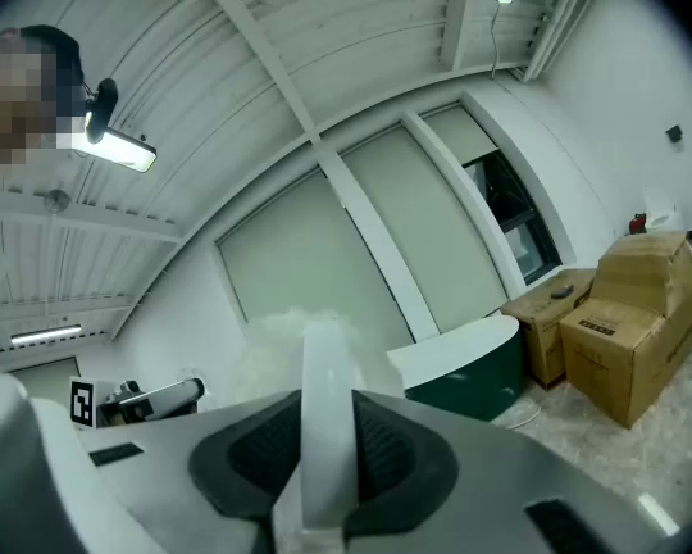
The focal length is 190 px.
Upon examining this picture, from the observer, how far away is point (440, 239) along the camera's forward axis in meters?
1.63

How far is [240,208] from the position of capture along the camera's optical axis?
1.77 m

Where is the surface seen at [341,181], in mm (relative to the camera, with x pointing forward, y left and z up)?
(1647, 33, 854)

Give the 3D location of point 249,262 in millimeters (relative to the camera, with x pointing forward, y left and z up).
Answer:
(1918, 1026, 166)

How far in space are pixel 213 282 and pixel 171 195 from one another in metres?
0.99

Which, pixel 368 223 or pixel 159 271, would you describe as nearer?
pixel 368 223

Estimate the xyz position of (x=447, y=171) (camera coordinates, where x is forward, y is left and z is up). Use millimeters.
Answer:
(1534, -912, 945)

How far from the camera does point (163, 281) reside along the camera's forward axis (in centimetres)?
199.6

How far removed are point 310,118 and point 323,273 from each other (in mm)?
1361

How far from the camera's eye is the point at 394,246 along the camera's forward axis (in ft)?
5.12

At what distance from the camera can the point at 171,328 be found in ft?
6.35

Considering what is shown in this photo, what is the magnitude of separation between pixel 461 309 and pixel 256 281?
199.7 centimetres

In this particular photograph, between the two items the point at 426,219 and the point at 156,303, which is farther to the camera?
the point at 156,303

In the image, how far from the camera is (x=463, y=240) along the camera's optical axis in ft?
5.24

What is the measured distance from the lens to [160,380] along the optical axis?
6.495ft

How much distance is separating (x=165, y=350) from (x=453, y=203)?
3878 mm

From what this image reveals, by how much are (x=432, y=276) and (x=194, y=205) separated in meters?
2.45

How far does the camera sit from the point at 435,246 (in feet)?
5.37

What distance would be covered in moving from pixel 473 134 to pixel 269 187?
2150 mm

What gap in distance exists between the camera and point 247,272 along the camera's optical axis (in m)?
1.92

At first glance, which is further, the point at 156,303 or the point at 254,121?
the point at 156,303
